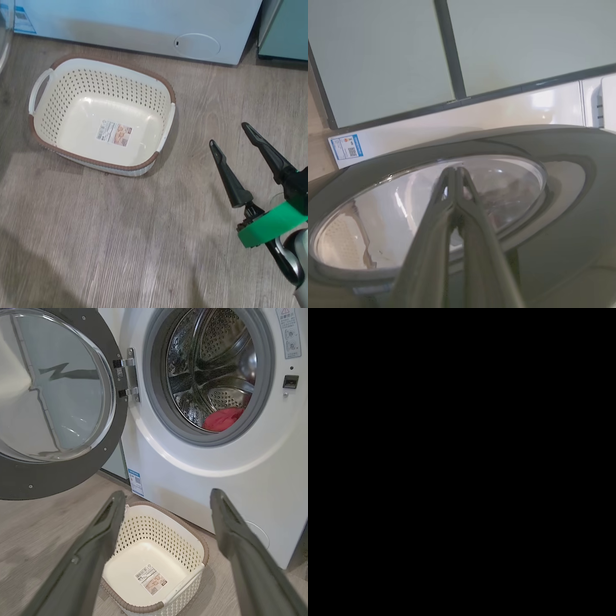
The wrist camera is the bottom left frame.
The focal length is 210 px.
Prompt: What depth would a depth sensor at the camera report for the clothes @ (221, 420)?
(A) 64.9 centimetres
(B) 42.3 centimetres
Response: (A) 64.9 centimetres

Prompt: What depth would a depth sensor at the camera report for the point at (148, 567)?
(A) 101.8 centimetres
(B) 19.7 centimetres
(C) 34.1 centimetres
(D) 58.9 centimetres
Response: (D) 58.9 centimetres

Prompt: What depth would a depth sensor at the camera report for the point at (51, 441)?
(A) 106.8 centimetres
(B) 53.0 centimetres
Response: (B) 53.0 centimetres

Prompt: What depth would a depth sensor at the camera report for the point at (290, 512)?
(A) 91.6 centimetres
(B) 44.0 centimetres
Response: (B) 44.0 centimetres

Prompt: What depth would a depth sensor at the camera report for the point at (276, 525)?
(A) 30.3 centimetres
(B) 47.9 centimetres
Response: (B) 47.9 centimetres

Prompt: What depth would a depth sensor at the camera report for the point at (224, 564)?
(A) 57.9 centimetres
(B) 82.5 centimetres
Response: (A) 57.9 centimetres

Prompt: distance the clothes @ (221, 420) and the point at (43, 321)
(A) 51.7 centimetres
(B) 33.8 centimetres
Response: (A) 51.7 centimetres

